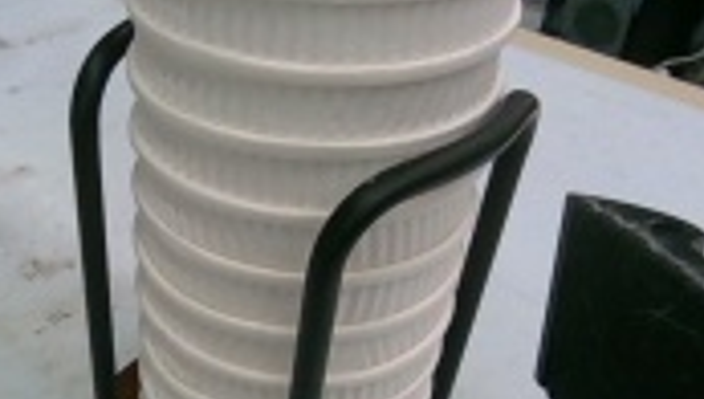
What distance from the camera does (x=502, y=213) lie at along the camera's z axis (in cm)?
21.5

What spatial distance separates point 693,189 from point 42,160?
0.29 m

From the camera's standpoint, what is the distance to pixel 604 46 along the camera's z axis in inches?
67.41

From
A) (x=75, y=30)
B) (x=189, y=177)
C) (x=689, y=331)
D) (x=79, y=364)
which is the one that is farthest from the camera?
(x=75, y=30)

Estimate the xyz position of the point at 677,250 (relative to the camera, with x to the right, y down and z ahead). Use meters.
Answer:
(0.033, 0.006, 0.102)

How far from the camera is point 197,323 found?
0.627 feet

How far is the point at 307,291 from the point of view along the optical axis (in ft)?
0.53

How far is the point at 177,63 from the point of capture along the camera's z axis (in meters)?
0.17

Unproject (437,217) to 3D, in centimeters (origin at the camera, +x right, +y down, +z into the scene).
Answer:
(1.6, 0.4, 18.5)

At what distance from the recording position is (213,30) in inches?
6.18

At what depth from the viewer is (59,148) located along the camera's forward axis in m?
0.40

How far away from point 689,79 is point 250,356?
181.0 cm

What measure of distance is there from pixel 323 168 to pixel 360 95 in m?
0.01

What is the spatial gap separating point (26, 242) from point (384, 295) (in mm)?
203

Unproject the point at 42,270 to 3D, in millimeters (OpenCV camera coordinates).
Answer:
(-118, 26, 324)

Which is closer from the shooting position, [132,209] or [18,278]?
[18,278]

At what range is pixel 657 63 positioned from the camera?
1.80 metres

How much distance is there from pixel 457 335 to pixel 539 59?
0.33m

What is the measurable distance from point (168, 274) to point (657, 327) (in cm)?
11.7

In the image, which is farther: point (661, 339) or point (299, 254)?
point (299, 254)

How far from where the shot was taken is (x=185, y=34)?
0.525 ft

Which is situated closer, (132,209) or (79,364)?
(79,364)

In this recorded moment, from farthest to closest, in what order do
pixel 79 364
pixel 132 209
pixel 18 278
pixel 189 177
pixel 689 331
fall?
pixel 132 209
pixel 18 278
pixel 79 364
pixel 189 177
pixel 689 331
